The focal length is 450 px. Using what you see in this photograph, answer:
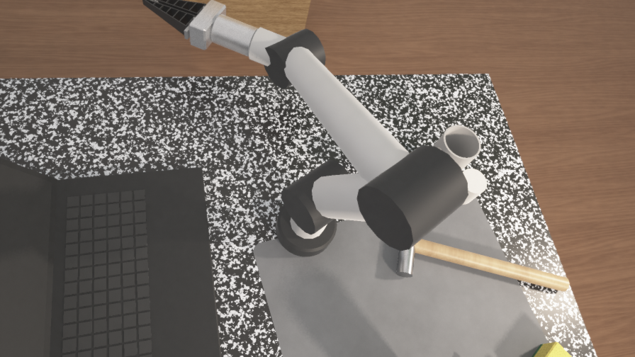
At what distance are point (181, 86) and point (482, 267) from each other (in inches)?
24.28

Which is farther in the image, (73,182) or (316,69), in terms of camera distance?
(73,182)

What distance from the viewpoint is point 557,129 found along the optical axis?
2.172 m

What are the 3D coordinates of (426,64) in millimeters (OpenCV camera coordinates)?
(540, -561, 2199)

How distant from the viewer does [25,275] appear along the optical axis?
1.926 feet

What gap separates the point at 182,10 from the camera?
757 millimetres

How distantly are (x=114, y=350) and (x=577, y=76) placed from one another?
2.536 m

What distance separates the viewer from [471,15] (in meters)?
2.414

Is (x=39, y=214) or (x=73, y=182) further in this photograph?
(x=73, y=182)

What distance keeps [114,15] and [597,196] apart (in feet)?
7.634

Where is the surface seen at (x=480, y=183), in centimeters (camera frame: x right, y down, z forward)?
(28.6, 0.9, 78.0)

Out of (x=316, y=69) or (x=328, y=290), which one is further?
(x=328, y=290)

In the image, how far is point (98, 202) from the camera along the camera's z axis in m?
0.682

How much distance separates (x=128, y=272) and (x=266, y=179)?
0.259m

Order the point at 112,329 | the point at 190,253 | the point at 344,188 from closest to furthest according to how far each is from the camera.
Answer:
the point at 344,188 → the point at 112,329 → the point at 190,253

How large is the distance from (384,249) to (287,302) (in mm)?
186

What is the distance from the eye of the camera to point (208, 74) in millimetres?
1935

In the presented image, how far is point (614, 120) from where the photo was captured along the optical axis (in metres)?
2.271

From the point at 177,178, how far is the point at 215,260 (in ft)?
0.485

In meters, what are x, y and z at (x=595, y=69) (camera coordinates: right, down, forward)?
(1.507, -0.593, 2.414)

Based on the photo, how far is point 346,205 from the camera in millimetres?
501

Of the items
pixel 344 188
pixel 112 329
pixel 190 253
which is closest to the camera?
pixel 344 188

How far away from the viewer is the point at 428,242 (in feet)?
2.438
